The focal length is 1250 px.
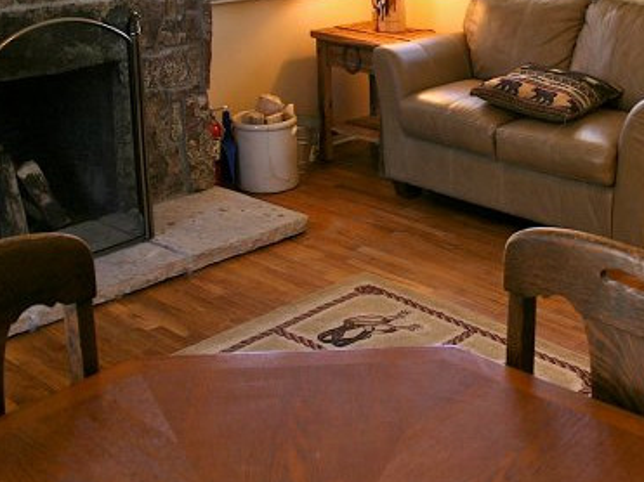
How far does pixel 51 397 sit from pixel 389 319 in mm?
2328

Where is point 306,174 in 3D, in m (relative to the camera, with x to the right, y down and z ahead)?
(-0.07, -0.32, 5.93)

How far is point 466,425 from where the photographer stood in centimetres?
182

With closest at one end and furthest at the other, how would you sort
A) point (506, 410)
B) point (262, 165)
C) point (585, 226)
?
point (506, 410) → point (585, 226) → point (262, 165)

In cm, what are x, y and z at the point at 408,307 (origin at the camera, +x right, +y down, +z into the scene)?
(30, 23, 431)

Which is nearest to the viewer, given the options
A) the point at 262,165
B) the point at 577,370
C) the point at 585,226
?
the point at 577,370

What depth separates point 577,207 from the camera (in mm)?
4653

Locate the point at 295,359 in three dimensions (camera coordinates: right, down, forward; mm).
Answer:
(-41, 194, 2069)

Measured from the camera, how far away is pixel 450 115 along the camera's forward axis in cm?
503

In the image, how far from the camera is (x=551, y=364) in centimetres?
382

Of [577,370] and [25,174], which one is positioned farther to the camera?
[25,174]

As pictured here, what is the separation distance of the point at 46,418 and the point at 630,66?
3.59 metres

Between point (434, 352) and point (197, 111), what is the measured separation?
334 cm

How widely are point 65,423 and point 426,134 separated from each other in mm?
3445

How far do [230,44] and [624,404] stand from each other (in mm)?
4017

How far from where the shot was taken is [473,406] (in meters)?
1.88

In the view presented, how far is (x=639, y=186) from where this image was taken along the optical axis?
440 centimetres

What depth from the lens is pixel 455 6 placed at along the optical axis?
6.03m

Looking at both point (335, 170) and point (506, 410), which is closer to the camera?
point (506, 410)

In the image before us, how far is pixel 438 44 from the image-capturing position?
545 cm

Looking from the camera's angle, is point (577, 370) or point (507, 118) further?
point (507, 118)

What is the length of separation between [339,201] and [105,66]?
1223 millimetres

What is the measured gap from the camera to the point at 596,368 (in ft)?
6.53
